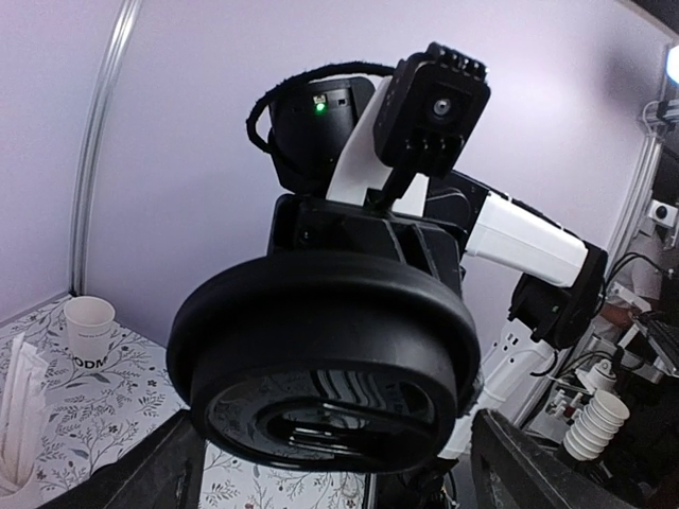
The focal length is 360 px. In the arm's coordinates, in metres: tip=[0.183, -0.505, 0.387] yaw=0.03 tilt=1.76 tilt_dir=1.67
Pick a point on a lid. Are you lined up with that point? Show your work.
Lid: pixel (318, 350)
Spot straight below the gripper: (337, 432)
Gap right in the picture ≈ -0.016 m
Gap up in the picture ≈ -0.019 m (measured parallel to the ground, though from here the point appears above the landing spot)
Picture right, in the arm's axes = (cos(yaw), sin(yaw)) = (cos(0.03), sin(0.03)) = (1.000, 0.030)
Picture up, in the arm's axes = (-sin(yaw), cos(yaw)) = (-0.030, 1.000)
Move = gap right * picture right + gap up * picture up = -0.016 * (1.000, 0.030) + (-0.019) * (-0.030, 1.000) = (-0.015, -0.019) m
Target = tip + move = (0.183, -0.505) + (-0.015, -0.019) = (0.168, -0.524) m
Length of the move = sqrt((-0.015)^2 + (-0.019)^2) = 0.024 m
Lined up (within 0.02 m)? 0.024 >= 0.02, so no
